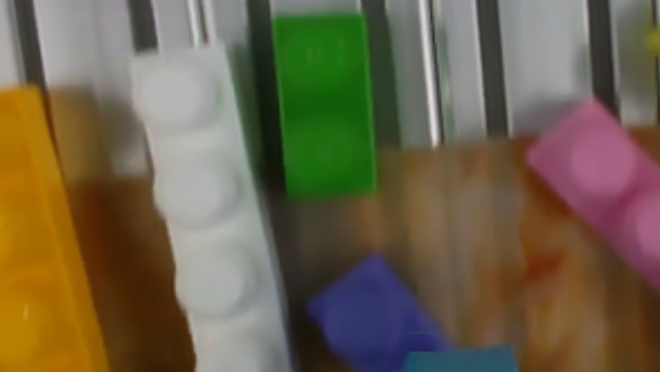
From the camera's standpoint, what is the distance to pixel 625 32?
14.16 inches

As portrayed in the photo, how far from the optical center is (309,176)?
33.6cm

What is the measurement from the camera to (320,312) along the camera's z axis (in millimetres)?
353

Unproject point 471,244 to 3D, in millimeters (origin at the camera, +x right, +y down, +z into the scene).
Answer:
(52, 21, 370)

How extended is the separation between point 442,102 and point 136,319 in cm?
13.6

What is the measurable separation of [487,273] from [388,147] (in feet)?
0.193

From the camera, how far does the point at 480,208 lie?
1.208ft

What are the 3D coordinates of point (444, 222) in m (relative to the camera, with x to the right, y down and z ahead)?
(0.042, 0.013, 0.370)

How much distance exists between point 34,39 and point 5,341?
0.347 feet

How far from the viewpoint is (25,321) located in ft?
1.137

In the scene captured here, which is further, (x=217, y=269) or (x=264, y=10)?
(x=264, y=10)

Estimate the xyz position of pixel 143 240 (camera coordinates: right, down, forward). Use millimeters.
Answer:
(-66, 20, 379)

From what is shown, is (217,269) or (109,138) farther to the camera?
(109,138)

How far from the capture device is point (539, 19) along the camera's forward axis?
0.362 meters

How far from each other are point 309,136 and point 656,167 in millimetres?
118

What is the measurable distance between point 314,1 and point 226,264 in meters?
0.100

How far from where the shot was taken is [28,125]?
0.361 m

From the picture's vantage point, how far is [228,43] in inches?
14.65

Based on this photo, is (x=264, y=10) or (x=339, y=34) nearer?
(x=339, y=34)

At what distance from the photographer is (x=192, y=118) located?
0.336 meters
